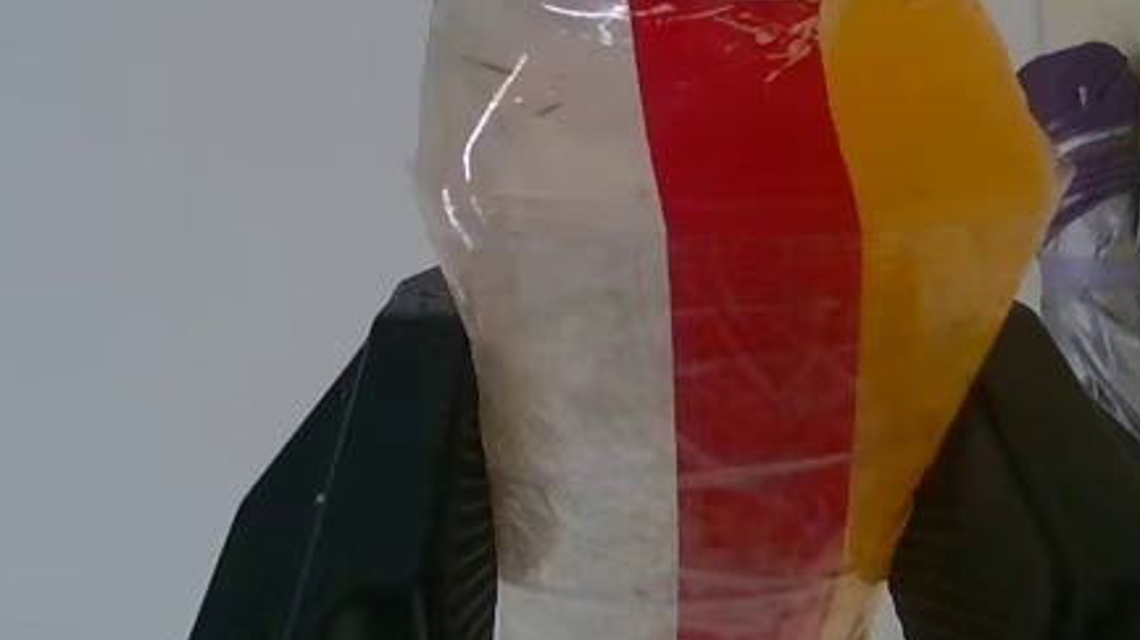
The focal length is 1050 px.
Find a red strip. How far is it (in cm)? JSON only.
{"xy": [754, 183], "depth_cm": 6.0}
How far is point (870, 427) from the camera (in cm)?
6.6
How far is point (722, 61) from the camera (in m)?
0.063
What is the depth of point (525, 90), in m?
0.067
